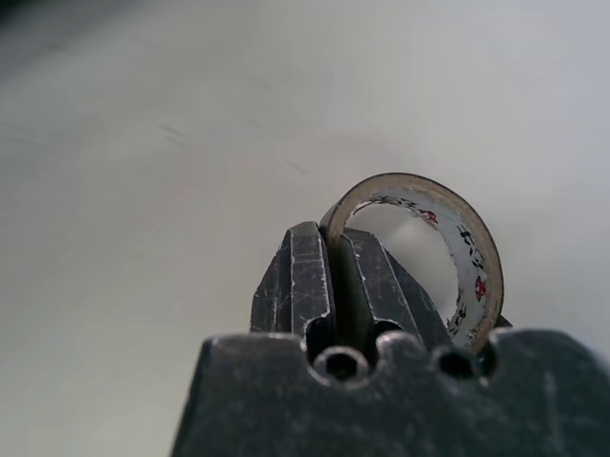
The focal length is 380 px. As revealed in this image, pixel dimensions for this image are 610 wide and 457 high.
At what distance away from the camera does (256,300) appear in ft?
0.256

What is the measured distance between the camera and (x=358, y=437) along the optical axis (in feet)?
0.151

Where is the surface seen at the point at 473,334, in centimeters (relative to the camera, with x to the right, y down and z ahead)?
(4.5, 2.8, 10.2)

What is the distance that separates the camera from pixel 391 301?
0.066 meters

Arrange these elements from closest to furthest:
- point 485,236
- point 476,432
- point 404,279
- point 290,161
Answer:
point 476,432 < point 404,279 < point 485,236 < point 290,161

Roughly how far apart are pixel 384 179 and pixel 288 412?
0.225 ft

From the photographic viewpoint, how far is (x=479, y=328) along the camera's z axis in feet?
0.310

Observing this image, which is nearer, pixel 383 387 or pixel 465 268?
pixel 383 387

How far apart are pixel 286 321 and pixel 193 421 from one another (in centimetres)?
2.0

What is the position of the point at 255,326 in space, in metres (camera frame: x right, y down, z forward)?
(-0.009, 0.018, 0.069)

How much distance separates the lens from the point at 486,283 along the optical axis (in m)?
0.105

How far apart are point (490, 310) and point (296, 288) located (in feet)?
0.179

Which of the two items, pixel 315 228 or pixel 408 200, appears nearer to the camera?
pixel 315 228

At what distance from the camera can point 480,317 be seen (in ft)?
0.316

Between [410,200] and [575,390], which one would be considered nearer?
[575,390]

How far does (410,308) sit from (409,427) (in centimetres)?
2.2

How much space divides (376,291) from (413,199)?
5.2 centimetres

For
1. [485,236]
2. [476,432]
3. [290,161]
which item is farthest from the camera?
[290,161]

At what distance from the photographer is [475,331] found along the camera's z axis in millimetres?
93

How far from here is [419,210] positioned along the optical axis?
117 mm

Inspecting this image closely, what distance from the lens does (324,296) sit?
0.216ft

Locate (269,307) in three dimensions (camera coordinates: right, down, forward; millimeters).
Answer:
(-6, 14, 69)
